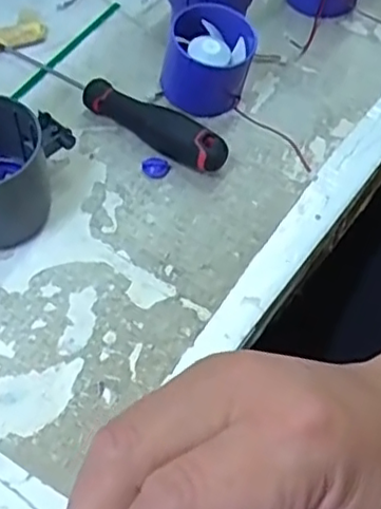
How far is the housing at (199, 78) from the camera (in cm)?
38.3
